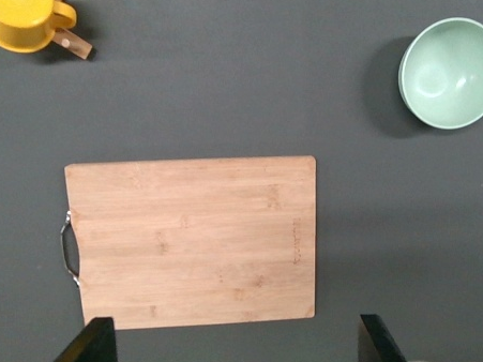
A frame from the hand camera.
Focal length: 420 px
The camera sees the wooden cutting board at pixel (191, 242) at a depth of 57.3 centimeters.
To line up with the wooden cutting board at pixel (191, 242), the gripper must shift left.
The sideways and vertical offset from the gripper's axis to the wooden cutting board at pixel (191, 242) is 9.2 centimeters left and 5.2 centimeters down.
